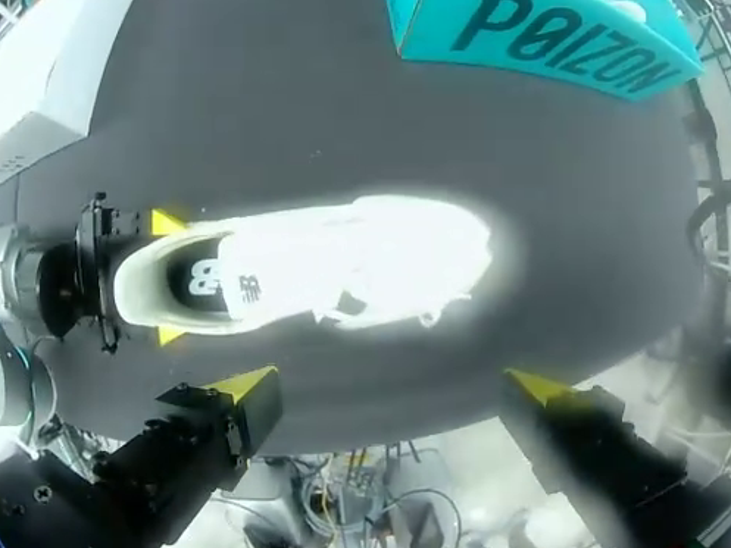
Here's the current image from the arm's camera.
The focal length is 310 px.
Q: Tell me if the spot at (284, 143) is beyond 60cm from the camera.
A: no
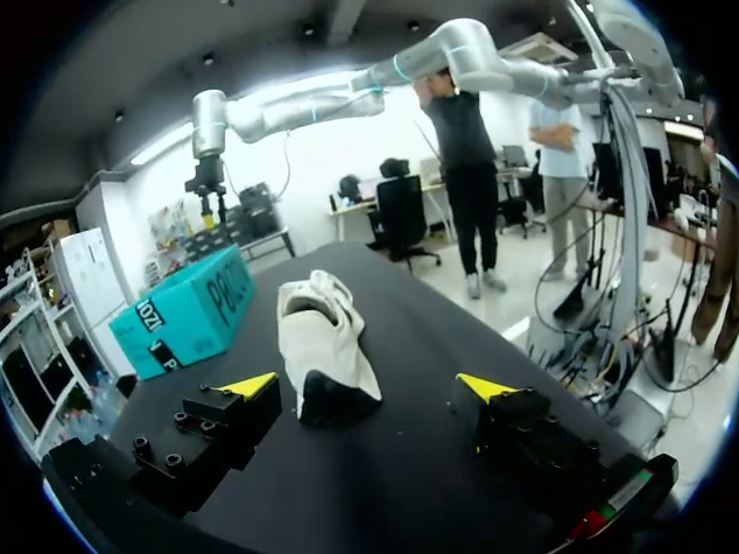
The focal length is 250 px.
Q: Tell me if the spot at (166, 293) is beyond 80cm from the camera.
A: no
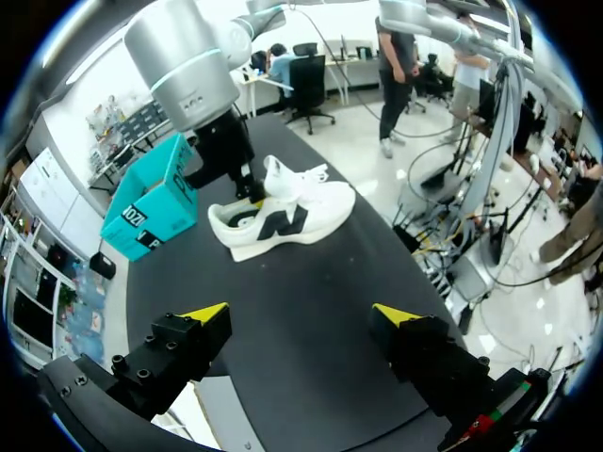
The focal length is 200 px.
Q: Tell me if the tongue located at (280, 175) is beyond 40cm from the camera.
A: no
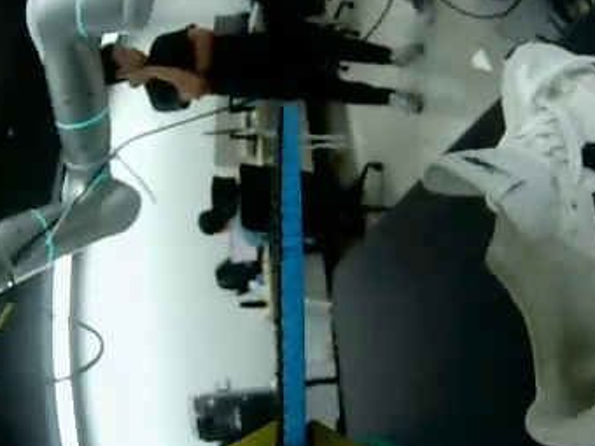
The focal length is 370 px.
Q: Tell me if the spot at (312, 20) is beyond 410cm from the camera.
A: no
